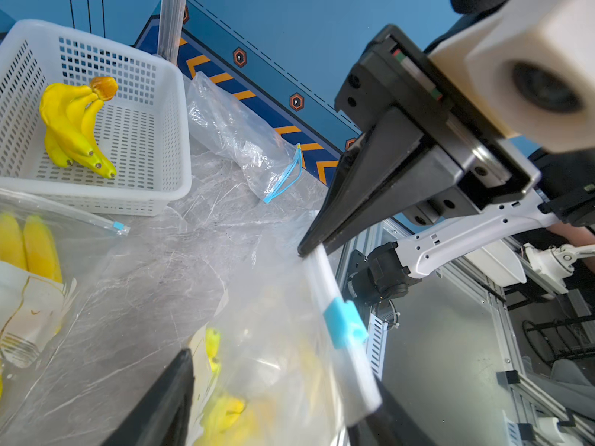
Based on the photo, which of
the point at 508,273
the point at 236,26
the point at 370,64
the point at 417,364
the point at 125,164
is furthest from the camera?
the point at 508,273

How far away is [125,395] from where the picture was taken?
11.45 inches

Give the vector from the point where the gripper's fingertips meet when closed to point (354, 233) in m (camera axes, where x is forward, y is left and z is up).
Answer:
(0.039, -0.040, 0.044)

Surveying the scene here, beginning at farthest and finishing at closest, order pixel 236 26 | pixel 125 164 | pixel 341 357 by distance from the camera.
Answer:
1. pixel 236 26
2. pixel 125 164
3. pixel 341 357

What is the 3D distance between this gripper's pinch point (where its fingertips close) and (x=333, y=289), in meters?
0.038

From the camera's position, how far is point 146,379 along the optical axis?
1.015 ft

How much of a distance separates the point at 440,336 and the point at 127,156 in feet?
2.636

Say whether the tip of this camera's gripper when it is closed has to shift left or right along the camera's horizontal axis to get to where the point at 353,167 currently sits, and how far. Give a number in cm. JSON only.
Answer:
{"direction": "right", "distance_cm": 3.9}

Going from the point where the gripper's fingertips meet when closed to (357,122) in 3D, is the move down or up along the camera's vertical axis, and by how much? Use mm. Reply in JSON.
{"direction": "up", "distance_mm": 103}

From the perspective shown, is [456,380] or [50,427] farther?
[456,380]

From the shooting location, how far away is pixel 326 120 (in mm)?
708

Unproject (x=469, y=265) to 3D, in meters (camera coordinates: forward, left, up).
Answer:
(0.933, -0.578, -0.135)

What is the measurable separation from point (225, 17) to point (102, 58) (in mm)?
333

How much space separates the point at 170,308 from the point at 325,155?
1.903 feet

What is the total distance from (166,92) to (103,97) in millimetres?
136

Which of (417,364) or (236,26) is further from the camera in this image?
(236,26)

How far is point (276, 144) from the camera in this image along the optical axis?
1.917 ft

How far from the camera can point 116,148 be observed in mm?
446

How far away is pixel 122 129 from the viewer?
1.553 ft

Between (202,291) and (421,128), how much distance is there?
1.259 feet

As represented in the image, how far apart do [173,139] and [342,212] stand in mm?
430

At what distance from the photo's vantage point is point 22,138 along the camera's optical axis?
1.123ft

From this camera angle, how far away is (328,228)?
0.134 meters

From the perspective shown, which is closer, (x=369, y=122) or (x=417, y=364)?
(x=369, y=122)

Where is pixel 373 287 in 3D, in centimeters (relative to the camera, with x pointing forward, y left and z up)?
(53.3, -15.0, -12.2)

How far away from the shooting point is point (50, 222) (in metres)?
0.327

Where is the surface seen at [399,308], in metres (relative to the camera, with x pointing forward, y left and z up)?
(0.636, -0.238, -0.192)
